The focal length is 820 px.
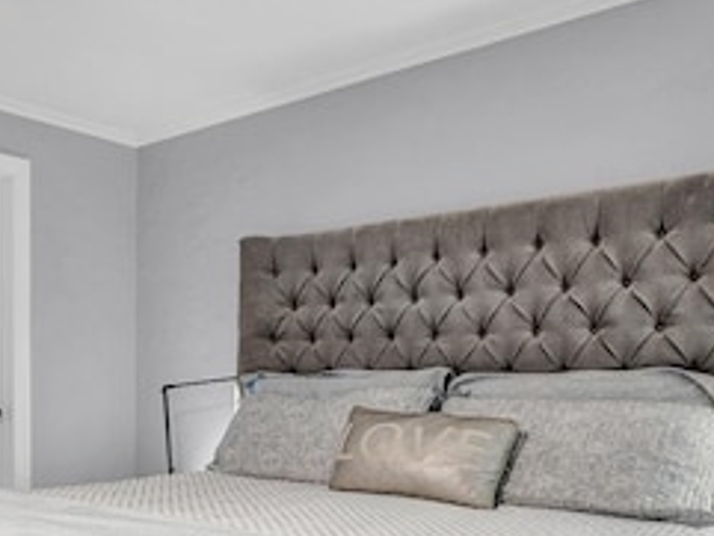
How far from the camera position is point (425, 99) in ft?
10.7

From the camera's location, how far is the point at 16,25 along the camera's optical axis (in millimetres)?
2816

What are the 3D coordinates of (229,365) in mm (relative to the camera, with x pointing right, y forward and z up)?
(-582, 3576, -439)

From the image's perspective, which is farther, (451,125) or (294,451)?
(451,125)

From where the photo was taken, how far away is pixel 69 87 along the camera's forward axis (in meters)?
3.40

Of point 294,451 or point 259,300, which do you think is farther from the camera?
point 259,300

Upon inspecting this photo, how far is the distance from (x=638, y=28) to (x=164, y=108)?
193 cm

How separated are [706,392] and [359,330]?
1.19 meters

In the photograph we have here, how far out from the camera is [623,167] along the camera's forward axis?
9.30 ft

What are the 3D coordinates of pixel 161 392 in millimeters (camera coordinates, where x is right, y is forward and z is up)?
(-953, 3808, -600)

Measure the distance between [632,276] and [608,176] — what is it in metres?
0.37

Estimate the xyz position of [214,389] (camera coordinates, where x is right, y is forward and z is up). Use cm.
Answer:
(-65, 360, -55)

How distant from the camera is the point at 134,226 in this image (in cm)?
405

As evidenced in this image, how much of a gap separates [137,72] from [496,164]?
4.71 ft

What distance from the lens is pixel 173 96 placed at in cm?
360

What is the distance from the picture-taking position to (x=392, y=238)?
3126 mm

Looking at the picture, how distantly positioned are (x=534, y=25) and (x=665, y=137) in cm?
60

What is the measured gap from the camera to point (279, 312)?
3.35m

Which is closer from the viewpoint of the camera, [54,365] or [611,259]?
[611,259]

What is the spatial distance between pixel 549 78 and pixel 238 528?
194cm

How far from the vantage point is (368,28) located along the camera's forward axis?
3.05 metres
